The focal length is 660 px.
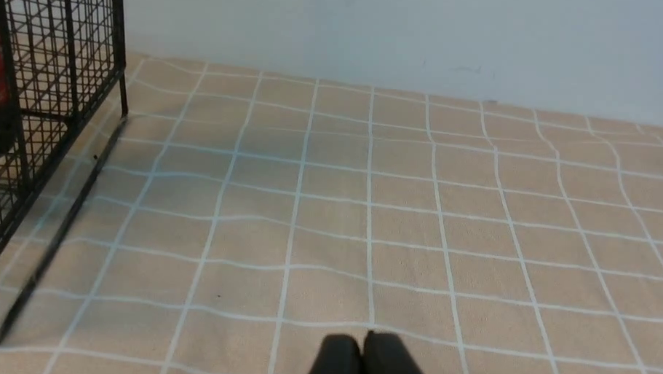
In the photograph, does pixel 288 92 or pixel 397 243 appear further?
pixel 288 92

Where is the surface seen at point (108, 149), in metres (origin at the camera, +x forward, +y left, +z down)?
(0.489, 0.165, -0.027)

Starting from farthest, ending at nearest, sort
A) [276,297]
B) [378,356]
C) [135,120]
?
[135,120] > [276,297] > [378,356]

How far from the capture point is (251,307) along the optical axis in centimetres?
38.0

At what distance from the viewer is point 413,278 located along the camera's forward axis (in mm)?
418

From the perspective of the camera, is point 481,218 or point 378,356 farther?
point 481,218

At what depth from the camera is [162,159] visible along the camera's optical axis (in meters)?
0.492

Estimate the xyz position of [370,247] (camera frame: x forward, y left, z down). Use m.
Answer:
(0.440, -0.026, 0.040)

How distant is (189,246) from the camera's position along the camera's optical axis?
1.369 ft

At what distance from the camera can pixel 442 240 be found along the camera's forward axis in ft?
1.494

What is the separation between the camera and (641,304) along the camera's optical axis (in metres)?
0.426

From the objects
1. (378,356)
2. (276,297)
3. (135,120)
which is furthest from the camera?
(135,120)

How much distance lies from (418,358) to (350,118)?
27.0 cm

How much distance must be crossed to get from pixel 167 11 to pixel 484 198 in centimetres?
33.0

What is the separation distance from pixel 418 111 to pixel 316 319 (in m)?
0.285

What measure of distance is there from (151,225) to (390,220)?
0.165m

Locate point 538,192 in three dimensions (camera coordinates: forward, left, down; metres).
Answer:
(0.522, -0.164, 0.005)

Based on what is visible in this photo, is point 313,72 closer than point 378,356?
No

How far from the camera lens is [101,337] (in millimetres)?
347

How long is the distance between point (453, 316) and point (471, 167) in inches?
7.09

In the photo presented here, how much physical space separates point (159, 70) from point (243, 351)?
33.6cm

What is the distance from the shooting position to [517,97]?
639 mm

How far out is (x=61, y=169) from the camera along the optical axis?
463mm
